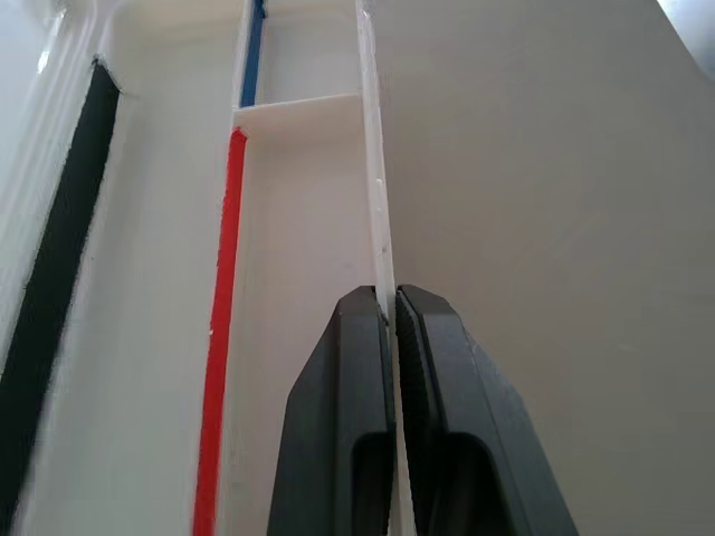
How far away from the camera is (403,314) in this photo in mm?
82

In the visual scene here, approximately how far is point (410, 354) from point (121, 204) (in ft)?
0.365

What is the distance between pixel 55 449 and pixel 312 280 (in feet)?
0.251

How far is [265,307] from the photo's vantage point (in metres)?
0.115

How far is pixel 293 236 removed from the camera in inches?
4.87

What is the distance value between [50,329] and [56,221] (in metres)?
0.032

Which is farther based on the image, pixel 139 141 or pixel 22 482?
pixel 139 141

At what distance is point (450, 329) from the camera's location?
0.073 m

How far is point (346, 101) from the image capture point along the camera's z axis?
0.132 meters

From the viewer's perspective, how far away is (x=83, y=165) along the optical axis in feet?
0.457

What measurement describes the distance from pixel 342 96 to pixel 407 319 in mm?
82

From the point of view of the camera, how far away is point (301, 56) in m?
0.155

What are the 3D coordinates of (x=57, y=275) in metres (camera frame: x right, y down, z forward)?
(-0.086, 0.002, 0.125)

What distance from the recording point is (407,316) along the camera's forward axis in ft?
0.258

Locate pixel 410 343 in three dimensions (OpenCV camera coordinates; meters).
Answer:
(0.009, 0.013, 0.075)

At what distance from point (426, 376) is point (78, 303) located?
0.356 feet

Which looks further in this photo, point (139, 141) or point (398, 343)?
point (139, 141)

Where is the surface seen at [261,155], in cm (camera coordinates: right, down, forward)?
(-3.0, -3.6, 13.9)

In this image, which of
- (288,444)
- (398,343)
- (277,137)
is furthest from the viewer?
(277,137)

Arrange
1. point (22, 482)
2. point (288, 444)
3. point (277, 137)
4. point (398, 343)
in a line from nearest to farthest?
point (288, 444) < point (398, 343) < point (22, 482) < point (277, 137)

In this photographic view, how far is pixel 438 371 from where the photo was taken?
6.5cm
